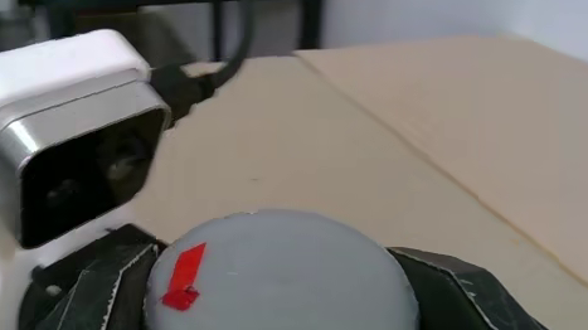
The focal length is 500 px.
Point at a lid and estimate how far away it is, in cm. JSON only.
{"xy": [281, 318], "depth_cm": 7.8}
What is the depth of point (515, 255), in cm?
34.3
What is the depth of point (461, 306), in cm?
7.2
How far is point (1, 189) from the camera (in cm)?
11.8
